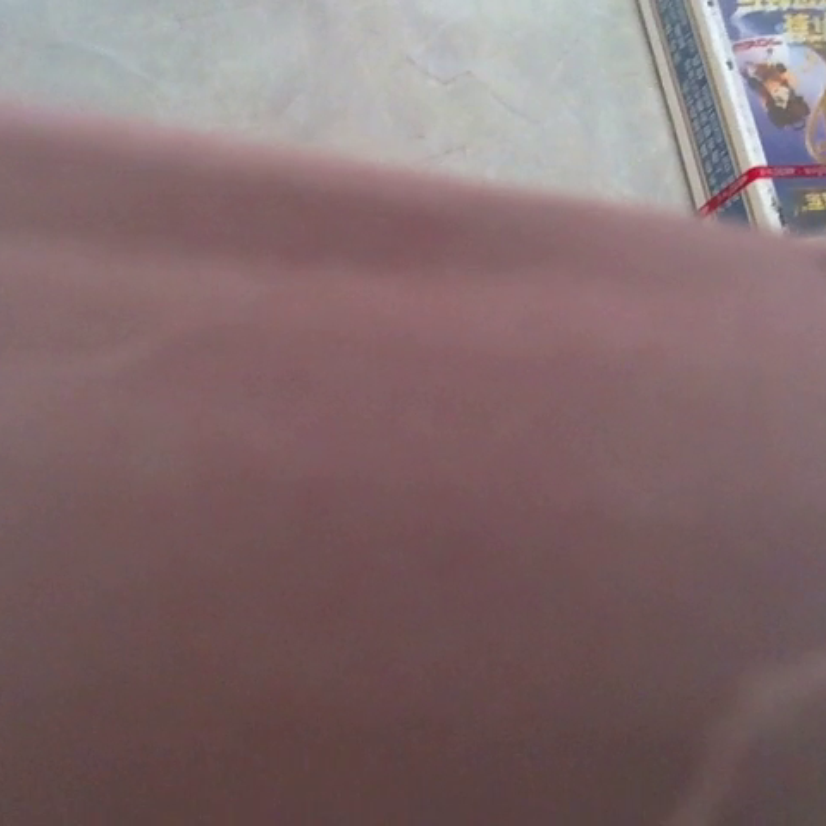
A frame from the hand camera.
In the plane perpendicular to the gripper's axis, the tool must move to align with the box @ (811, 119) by 87 mm right and 66 mm up.
